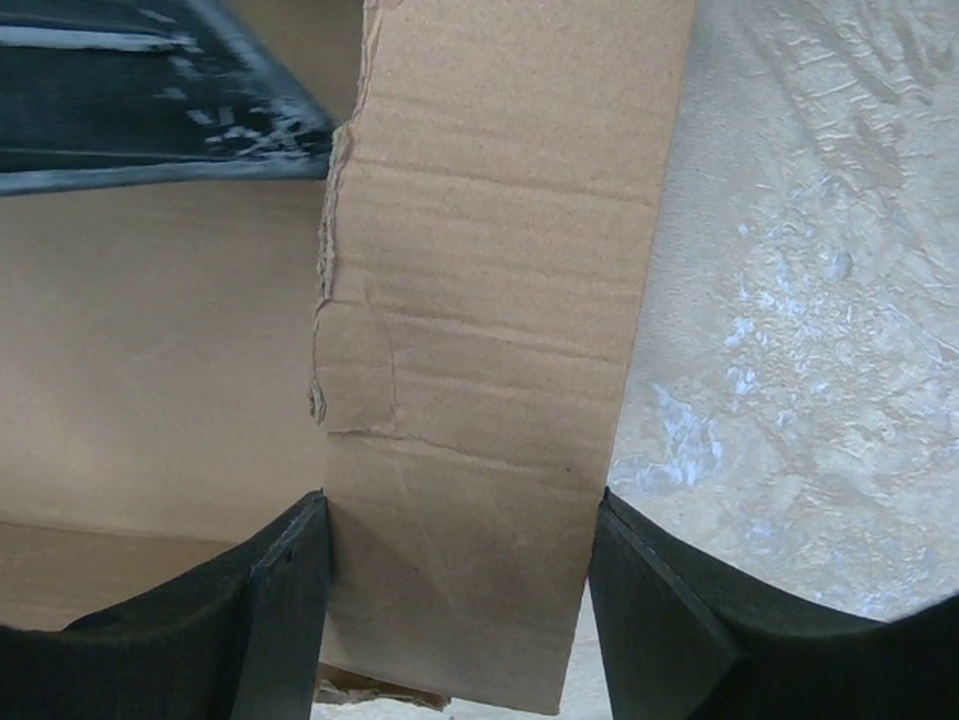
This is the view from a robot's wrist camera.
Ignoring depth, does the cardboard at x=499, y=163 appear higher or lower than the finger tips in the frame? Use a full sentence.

The cardboard at x=499, y=163 is higher in the frame.

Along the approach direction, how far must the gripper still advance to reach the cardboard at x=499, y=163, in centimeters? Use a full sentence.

Along the tool axis, the cardboard at x=499, y=163 sits beyond the tool tip by 2.5 centimeters.

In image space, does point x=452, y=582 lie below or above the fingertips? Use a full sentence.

Point x=452, y=582 appears below the fingertips in the picture.

